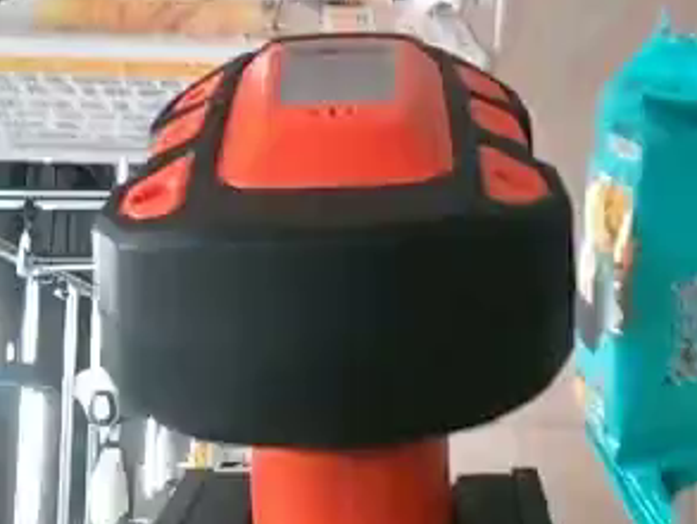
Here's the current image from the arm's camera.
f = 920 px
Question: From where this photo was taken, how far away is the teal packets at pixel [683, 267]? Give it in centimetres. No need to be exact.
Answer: Somewhere near 21 centimetres.

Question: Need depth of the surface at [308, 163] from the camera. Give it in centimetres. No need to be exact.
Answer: 10 centimetres or so.

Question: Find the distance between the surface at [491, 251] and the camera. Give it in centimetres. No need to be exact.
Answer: The camera is 9 centimetres from the surface at [491, 251].

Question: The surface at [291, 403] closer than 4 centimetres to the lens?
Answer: no

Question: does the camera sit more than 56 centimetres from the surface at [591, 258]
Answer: no

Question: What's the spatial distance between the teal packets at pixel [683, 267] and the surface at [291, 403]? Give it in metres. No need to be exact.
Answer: Just about 0.15 metres.

